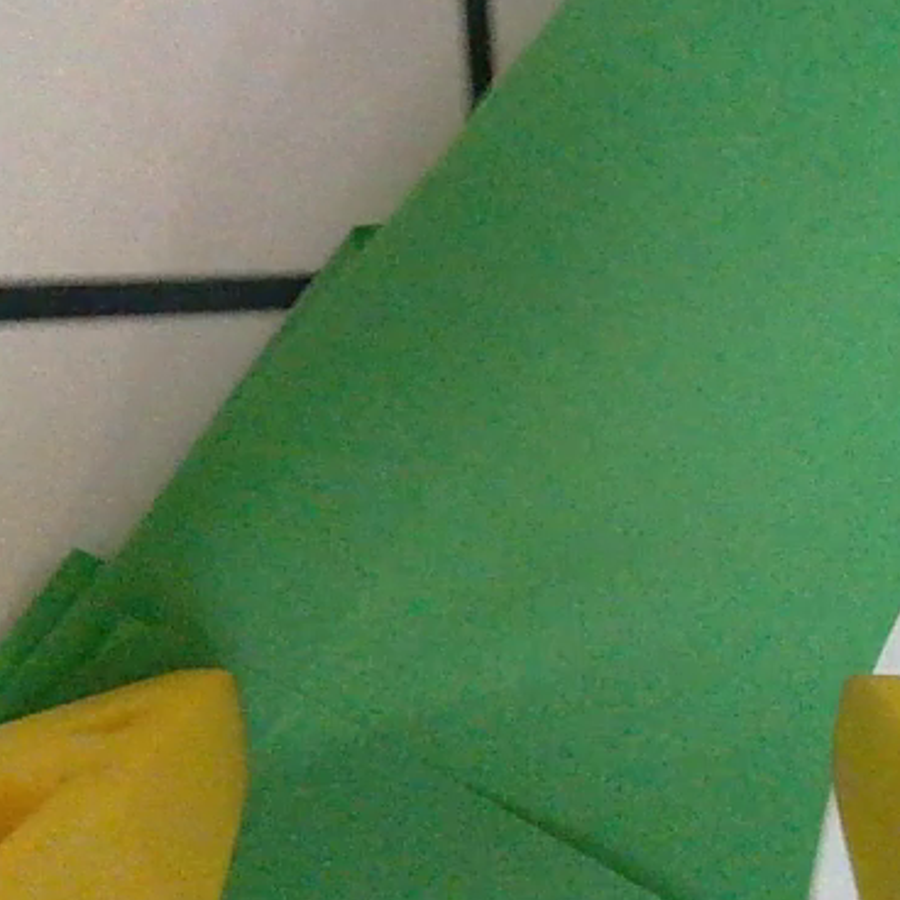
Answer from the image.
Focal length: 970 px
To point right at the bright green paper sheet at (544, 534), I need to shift 1 mm right and 5 mm up.
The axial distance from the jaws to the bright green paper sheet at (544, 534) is 23 mm.
